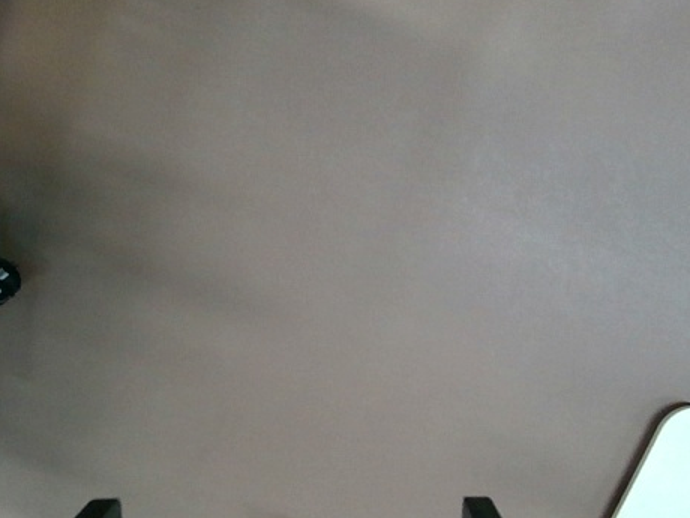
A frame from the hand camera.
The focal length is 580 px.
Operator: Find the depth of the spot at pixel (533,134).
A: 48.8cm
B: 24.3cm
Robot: A
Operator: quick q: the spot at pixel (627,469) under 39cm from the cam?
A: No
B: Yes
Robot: A
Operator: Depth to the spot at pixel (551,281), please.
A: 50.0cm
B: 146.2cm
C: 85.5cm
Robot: A
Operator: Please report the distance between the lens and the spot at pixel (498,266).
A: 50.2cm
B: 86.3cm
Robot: A
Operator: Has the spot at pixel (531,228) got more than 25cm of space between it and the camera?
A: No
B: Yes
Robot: B
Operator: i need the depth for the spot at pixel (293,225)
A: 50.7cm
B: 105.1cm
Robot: A
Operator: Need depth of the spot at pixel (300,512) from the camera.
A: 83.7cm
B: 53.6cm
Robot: B
